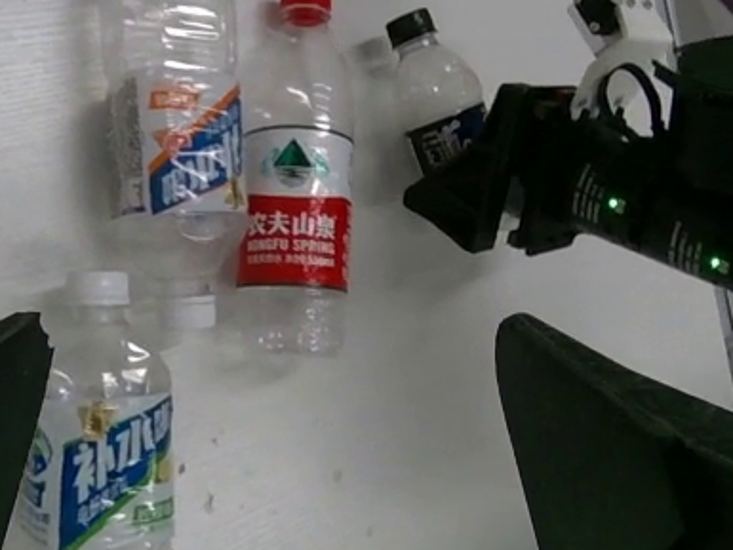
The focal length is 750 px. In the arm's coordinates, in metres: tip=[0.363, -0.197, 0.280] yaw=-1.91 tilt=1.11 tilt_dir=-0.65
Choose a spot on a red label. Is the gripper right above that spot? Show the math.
Red label: pixel (297, 189)
Spot straight below the gripper: (7, 336)
Gap right in the picture ≈ 0.137 m
Gap up in the picture ≈ 0.079 m
Picture right, in the arm's axes = (cos(yaw), sin(yaw)) = (cos(-1.91), sin(-1.91)) = (-0.333, -0.943)
Picture up, in the arm's axes = (-sin(yaw), cos(yaw)) = (0.943, -0.333)
Move = gap right × picture right + gap up × picture up = 0.137 × (-0.333, -0.943) + 0.079 × (0.943, -0.333) = (0.029, -0.155) m
Goal = tip + move = (0.363, -0.197) + (0.029, -0.155) = (0.392, -0.352) m
Length of the move = √(0.029² + (-0.155)²) = 0.158 m
Lined up (within 0.02 m)? 0.158 ≥ 0.02, so no
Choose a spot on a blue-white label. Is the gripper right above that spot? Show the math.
Blue-white label: pixel (174, 103)
Spot straight below the gripper: (7, 336)
Gap right in the picture ≈ 0.060 m
Gap up in the picture ≈ 0.112 m
Picture right, in the arm's axes = (cos(yaw), sin(yaw)) = (cos(-1.91), sin(-1.91)) = (-0.333, -0.943)
Picture up, in the arm's axes = (-sin(yaw), cos(yaw)) = (0.943, -0.333)
Move = gap right × picture right + gap up × picture up = 0.060 × (-0.333, -0.943) + 0.112 × (0.943, -0.333) = (0.086, -0.094) m
Goal = tip + move = (0.363, -0.197) + (0.086, -0.094) = (0.449, -0.291) m
Length of the move = √(0.086² + (-0.094)²) = 0.127 m
Lined up (within 0.02 m)? 0.127 ≥ 0.02, so no
